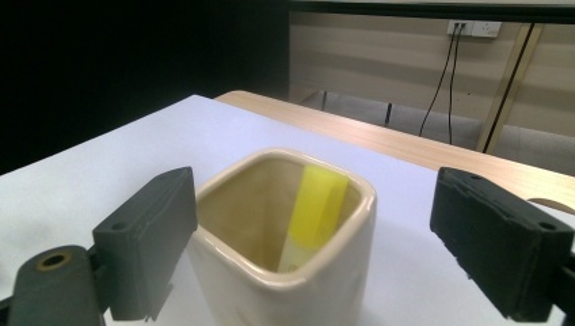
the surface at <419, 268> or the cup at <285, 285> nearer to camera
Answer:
The cup at <285, 285>.
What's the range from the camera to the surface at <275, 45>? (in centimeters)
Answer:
123.5 cm.
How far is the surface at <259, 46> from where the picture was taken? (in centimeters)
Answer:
114.5 cm.
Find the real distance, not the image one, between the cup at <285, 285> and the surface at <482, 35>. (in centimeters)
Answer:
137.1 cm.
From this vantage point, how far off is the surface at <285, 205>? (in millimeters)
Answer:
199 mm.
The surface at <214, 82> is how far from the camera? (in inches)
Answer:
39.4 in.
